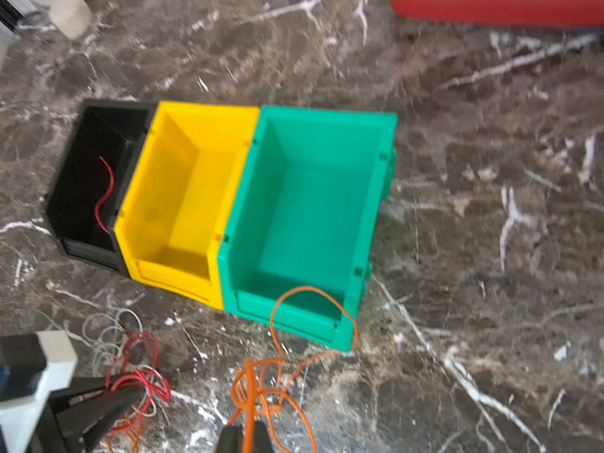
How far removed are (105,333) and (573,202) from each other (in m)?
0.478

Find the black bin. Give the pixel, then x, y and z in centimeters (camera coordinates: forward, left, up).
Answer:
[116, 108], at (37.4, 21.6, 12.8)

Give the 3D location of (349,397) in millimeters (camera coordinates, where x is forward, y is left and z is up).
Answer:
(308, -40, -143)

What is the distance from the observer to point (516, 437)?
0.281m

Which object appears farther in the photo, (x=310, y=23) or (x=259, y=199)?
(x=310, y=23)

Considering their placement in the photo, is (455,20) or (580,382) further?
(455,20)

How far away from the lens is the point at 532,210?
329 millimetres

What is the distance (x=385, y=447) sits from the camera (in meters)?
0.292

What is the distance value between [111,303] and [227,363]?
171 millimetres

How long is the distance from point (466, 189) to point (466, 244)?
49 millimetres

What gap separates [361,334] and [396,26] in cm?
31.6

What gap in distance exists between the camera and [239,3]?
48.4cm

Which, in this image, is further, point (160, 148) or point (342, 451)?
point (160, 148)

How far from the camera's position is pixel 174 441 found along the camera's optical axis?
1.054 ft

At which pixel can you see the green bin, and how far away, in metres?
[328, 117], 0.306 metres

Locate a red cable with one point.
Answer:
[112, 181]

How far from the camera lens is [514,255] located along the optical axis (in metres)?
0.321

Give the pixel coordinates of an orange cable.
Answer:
(251, 393)

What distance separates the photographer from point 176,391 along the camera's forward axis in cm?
33.6

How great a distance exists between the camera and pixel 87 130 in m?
0.388

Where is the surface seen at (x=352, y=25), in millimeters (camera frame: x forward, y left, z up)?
(429, -54, 218)
